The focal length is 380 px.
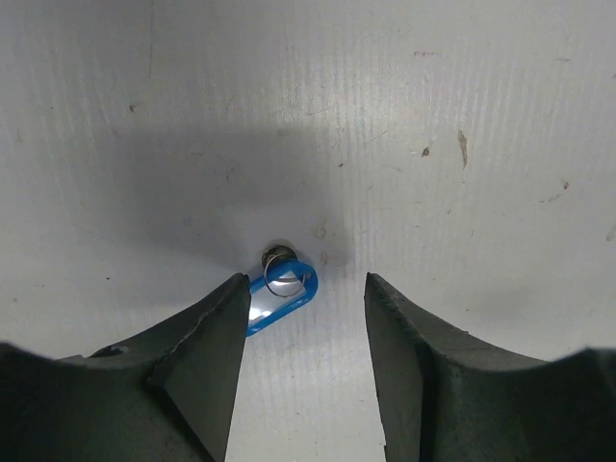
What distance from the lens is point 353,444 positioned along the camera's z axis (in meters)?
0.207

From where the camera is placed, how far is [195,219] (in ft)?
0.479

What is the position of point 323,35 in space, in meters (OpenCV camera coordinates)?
(0.005, -0.069, 0.130)

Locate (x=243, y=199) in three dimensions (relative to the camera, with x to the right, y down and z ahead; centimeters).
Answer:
(-2.5, -1.4, 14.7)

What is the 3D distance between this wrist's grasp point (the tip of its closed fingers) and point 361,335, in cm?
5.0

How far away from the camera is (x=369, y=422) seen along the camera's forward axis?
203 mm

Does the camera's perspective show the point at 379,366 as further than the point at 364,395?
No

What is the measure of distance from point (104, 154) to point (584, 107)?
0.630ft

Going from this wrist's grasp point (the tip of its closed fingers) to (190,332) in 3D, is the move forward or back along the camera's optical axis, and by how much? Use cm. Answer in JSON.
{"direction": "back", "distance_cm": 6.4}

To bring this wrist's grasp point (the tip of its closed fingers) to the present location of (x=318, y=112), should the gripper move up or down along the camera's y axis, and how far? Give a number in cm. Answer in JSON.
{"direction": "up", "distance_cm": 6.3}

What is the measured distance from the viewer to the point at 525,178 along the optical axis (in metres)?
0.165

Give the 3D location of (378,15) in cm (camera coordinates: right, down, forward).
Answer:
(2.5, -7.7, 13.1)

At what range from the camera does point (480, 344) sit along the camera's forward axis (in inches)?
3.20

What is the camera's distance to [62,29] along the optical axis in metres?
0.117

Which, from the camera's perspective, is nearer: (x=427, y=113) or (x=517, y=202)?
(x=427, y=113)

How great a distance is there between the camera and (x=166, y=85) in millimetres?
127

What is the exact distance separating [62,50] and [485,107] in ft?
0.501

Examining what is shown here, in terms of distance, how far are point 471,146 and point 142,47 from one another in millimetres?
128

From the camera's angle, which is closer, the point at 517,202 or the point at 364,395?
the point at 517,202

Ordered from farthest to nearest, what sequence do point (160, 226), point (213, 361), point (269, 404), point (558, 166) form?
point (269, 404)
point (558, 166)
point (160, 226)
point (213, 361)

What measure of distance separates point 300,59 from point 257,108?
23 millimetres

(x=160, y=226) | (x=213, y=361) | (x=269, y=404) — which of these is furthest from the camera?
(x=269, y=404)

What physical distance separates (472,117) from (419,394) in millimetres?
118

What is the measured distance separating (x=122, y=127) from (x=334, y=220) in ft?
0.281

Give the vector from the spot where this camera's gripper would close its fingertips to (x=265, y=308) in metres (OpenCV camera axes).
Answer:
(-0.019, 0.014, 0.013)

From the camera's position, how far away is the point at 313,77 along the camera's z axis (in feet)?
0.442

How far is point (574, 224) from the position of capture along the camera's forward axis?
17.9 centimetres
